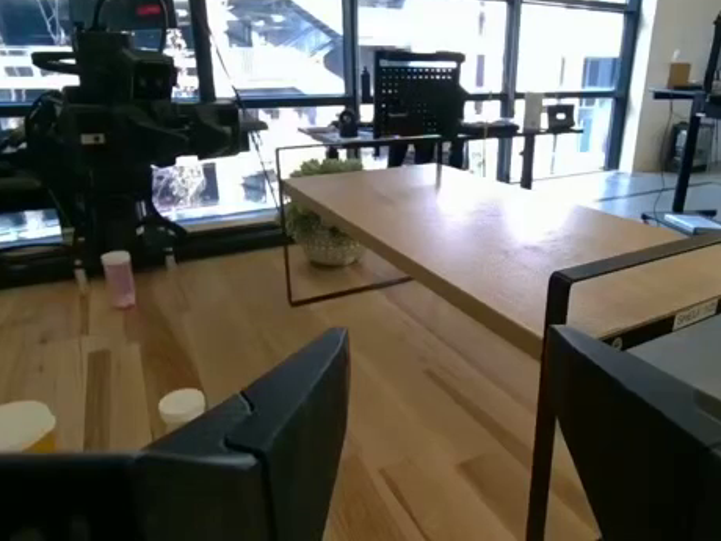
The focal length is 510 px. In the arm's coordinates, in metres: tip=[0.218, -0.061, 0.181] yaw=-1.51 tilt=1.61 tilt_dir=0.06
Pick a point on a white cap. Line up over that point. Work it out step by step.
White cap: pixel (7, 428)
Where the gripper would land: below the image
Offset right in the image ≈ -0.236 m
Offset up in the image ≈ 0.140 m
Image right, in the arm's axes = (cos(yaw), sin(yaw)) = (cos(-1.51), sin(-1.51)) = (0.061, -0.998)
Image up, in the arm's axes = (-sin(yaw), cos(yaw)) = (0.998, 0.061)
Move = offset right * image right + offset up * image up = -0.236 * (0.061, -0.998) + 0.140 * (0.998, 0.061) = (0.125, 0.244) m
Target = tip + move = (0.218, -0.061) + (0.125, 0.244) = (0.343, 0.183) m
Length of the move = sqrt(0.125^2 + 0.244^2) = 0.274 m
Already lined up (within 0.02 m)? 0.274 >= 0.02, so no
